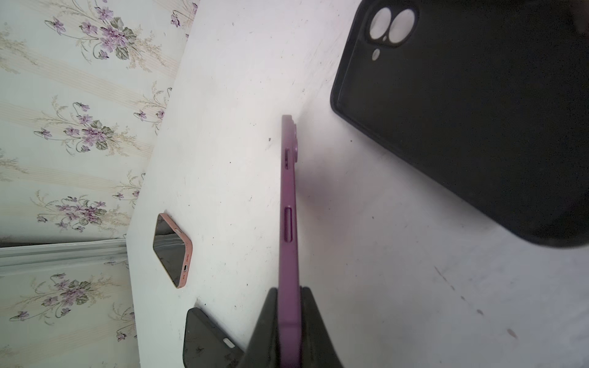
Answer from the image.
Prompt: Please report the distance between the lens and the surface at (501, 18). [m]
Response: 0.105 metres.

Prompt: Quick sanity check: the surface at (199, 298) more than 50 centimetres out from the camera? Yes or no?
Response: No

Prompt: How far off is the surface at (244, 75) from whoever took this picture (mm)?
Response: The camera is 277 millimetres from the surface at (244, 75).

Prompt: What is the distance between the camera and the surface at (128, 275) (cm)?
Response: I'd say 59.7 centimetres.

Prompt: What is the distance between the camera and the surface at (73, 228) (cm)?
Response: About 56.4 centimetres.

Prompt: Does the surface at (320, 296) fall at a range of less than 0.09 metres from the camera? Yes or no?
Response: No

